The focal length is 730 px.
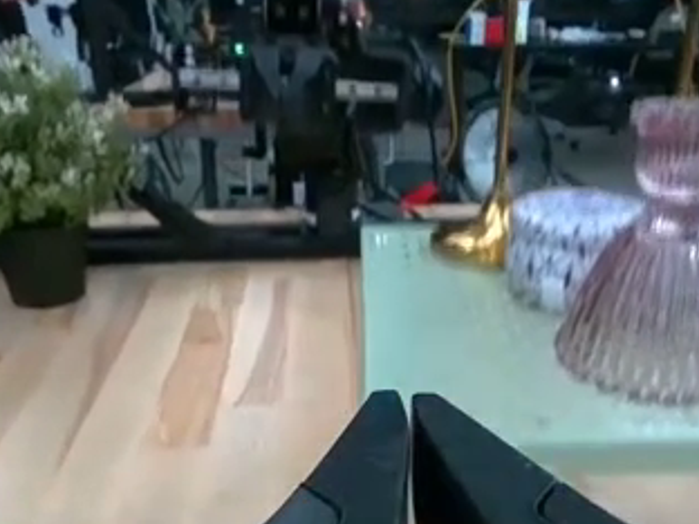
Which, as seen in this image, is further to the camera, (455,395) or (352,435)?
(455,395)

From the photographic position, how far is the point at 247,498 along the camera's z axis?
0.400 metres

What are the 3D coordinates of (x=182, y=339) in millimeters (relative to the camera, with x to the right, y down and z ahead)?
(-135, 63, 591)

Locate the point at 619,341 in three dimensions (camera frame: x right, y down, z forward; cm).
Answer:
(9.1, 2.7, 24.4)

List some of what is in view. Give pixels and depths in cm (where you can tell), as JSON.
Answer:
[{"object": "plant", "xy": [16, 142], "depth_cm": 56.9}, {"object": "pink glass", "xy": [664, 269]}]

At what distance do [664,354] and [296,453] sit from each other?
26.0 centimetres

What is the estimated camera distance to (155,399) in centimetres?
50.3

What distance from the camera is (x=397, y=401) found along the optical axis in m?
0.100

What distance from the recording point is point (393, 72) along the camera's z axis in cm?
58.3

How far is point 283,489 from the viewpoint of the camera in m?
0.409

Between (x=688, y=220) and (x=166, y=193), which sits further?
(x=166, y=193)

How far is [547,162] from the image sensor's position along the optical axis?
3.559m

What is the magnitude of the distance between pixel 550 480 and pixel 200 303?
60.6cm

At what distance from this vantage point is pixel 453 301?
31.8cm

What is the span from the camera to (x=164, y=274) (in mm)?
730

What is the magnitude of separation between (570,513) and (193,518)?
0.353 meters

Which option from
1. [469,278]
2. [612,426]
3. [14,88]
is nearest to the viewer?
[612,426]
